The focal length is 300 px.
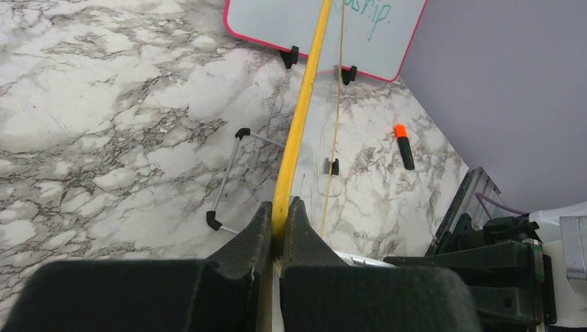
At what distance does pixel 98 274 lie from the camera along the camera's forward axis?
33 millimetres

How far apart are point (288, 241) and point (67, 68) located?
1.261ft

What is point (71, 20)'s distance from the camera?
367mm

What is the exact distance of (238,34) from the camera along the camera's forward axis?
0.490 meters

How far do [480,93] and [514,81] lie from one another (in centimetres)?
7.2

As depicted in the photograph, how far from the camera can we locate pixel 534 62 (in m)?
0.643

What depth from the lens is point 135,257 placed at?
29.7cm

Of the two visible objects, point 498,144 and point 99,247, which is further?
point 498,144

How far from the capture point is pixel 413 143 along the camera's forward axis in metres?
0.689

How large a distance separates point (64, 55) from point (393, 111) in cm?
61.3

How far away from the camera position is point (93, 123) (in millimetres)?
330

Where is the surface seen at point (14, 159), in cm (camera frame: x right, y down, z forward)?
(-26.5, -0.9, 27.9)

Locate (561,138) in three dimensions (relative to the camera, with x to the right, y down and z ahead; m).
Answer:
(0.602, -0.070, 0.672)

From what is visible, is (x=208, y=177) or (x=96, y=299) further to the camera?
(x=208, y=177)

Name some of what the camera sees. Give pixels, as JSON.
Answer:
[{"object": "grey wire stand", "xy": [218, 196]}]

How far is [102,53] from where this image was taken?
1.218 ft

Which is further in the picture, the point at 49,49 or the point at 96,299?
the point at 49,49

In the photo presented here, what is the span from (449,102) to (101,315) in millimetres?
886
